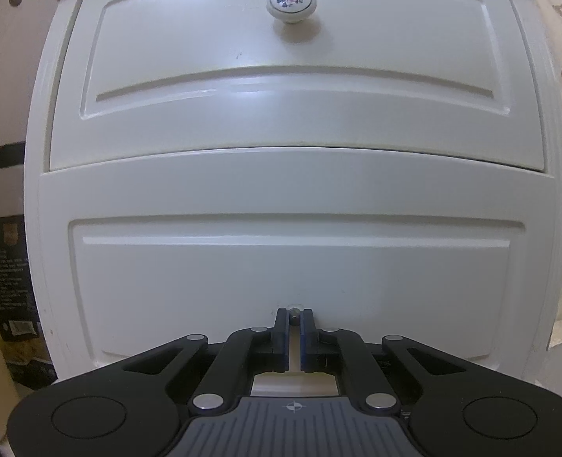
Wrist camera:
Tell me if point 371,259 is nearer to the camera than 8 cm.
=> no
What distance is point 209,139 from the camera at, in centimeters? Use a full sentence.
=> The distance between the camera and point 209,139 comes out to 17.3 cm.
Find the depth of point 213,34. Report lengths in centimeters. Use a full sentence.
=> From the viewpoint of this photo, point 213,34 is 16.6 cm away.
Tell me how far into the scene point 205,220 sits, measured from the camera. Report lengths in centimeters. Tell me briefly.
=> Point 205,220 sits 17.5 cm from the camera.
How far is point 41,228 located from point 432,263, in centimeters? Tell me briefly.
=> The distance of point 41,228 from point 432,263 is about 29.6 cm.
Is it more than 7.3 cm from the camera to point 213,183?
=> yes
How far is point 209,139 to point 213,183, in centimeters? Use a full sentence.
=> The vector from point 209,139 to point 213,183 has a length of 2.8 cm.
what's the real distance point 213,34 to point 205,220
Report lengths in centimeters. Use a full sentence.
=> A straight line from point 213,34 to point 205,220 would be 12.8 cm long.
